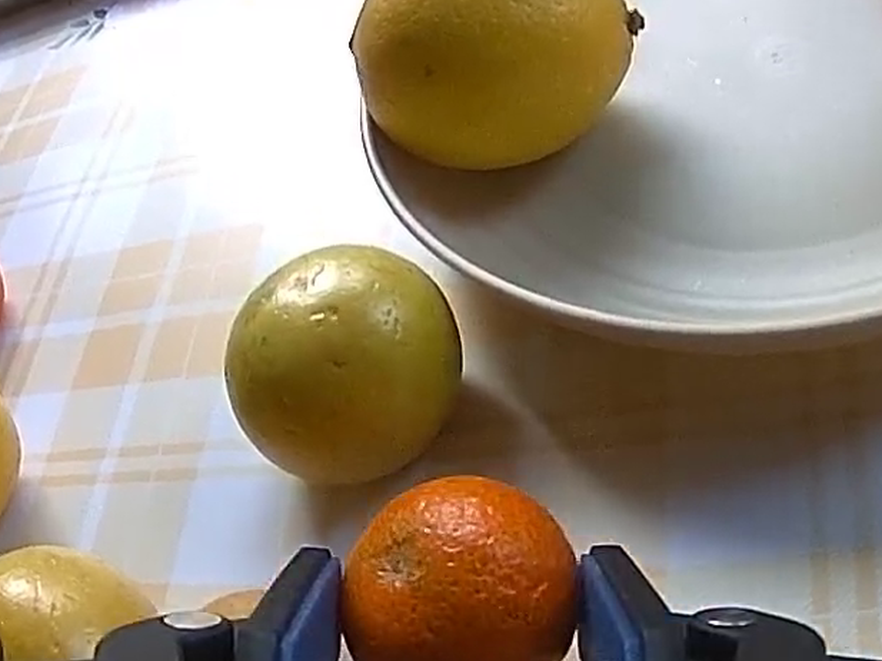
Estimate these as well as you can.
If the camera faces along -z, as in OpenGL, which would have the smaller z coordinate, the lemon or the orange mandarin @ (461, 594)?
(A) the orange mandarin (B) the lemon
(B) the lemon
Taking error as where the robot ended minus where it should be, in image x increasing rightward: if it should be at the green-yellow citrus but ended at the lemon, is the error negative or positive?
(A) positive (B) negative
(A) positive
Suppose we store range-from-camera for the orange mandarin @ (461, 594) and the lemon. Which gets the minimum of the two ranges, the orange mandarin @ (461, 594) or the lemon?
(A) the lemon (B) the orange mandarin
(B) the orange mandarin
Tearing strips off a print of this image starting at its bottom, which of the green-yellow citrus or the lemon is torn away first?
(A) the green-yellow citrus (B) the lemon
(A) the green-yellow citrus
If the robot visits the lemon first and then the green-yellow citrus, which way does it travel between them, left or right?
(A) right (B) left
(B) left
